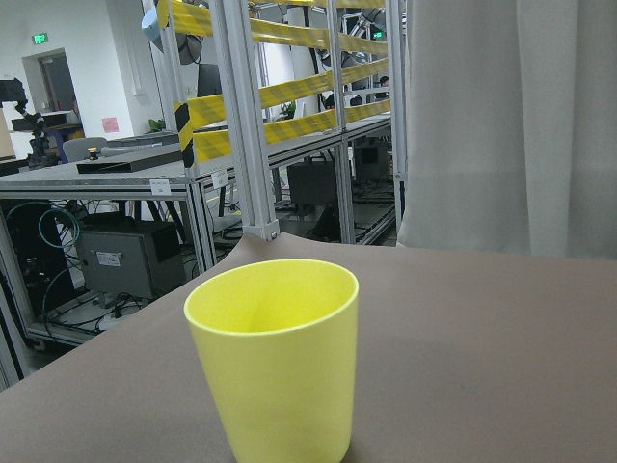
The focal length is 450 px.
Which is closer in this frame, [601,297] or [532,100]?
[601,297]

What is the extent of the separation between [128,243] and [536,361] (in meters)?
1.96

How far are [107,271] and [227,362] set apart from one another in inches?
84.78

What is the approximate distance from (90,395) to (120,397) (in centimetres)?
2.4

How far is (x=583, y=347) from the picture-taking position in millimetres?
286

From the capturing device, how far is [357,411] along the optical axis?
252 millimetres

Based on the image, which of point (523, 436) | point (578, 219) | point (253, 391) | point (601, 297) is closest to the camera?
point (253, 391)

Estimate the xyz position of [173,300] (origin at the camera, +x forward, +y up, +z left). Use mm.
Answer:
(419, -63, 127)

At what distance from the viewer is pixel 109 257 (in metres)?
2.08

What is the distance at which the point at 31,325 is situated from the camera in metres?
2.14

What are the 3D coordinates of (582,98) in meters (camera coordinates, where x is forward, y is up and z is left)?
(0.867, 0.262, -0.533)

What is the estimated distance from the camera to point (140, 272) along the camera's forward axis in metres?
2.03

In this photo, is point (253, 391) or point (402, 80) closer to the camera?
point (253, 391)

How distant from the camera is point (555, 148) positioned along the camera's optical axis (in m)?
0.84

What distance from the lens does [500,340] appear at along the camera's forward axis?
304 millimetres

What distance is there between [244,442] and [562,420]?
16.1 cm

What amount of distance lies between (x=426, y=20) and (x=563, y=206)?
470mm

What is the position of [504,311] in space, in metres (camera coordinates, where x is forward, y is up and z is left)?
(0.342, -0.059, -0.150)

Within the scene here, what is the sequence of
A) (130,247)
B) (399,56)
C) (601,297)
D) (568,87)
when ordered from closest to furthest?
(601,297) < (568,87) < (399,56) < (130,247)

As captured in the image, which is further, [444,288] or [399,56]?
[399,56]

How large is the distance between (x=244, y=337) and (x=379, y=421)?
11.6 cm

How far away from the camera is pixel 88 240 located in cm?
210.3

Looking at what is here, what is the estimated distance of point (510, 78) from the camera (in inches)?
36.22
